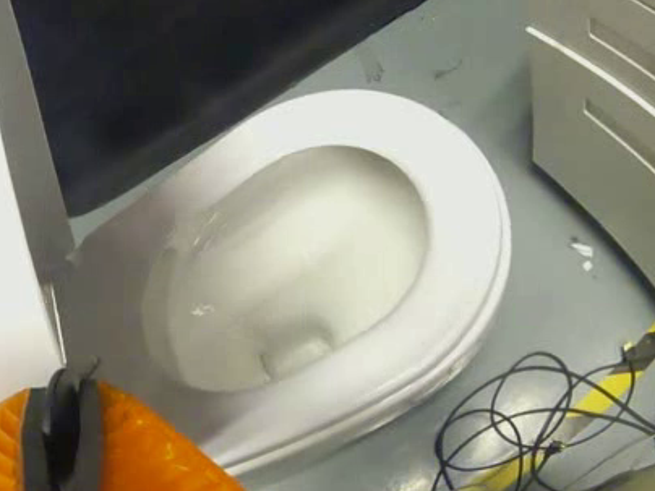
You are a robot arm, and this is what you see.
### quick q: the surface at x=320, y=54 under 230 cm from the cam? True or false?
true

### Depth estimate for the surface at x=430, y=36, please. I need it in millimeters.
1111

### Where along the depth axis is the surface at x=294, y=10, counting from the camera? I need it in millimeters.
1041

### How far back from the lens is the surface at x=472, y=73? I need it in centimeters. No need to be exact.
101

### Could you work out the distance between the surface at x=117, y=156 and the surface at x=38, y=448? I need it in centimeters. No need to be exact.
115

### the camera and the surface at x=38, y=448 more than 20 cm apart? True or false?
false

